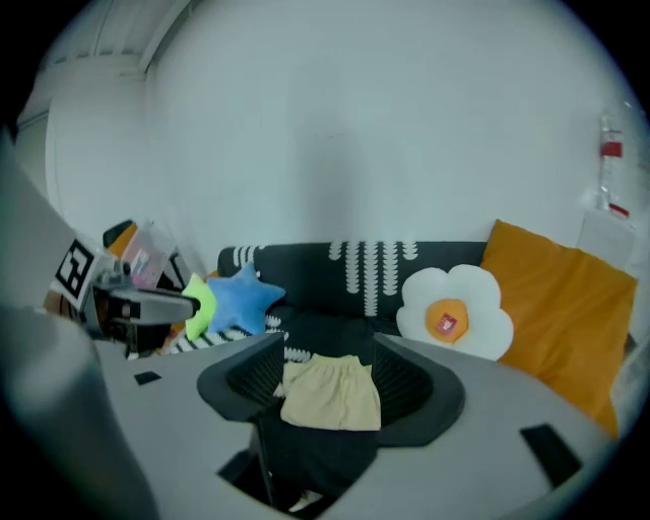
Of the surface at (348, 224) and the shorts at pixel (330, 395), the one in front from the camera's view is the shorts at pixel (330, 395).
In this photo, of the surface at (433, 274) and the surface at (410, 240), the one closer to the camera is the surface at (433, 274).
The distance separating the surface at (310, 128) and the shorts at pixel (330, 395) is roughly 80.8cm.
